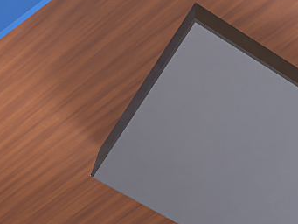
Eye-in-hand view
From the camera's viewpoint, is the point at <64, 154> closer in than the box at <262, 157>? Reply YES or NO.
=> NO.
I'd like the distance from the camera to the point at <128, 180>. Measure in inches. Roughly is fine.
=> Roughly 8in from the viewpoint.
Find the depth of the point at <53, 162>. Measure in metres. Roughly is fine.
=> The depth is 0.22m.
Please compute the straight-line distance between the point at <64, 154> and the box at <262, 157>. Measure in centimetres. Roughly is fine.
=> About 7cm apart.
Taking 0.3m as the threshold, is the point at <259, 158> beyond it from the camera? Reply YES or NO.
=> NO.
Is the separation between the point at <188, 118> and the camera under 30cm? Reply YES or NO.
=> YES.
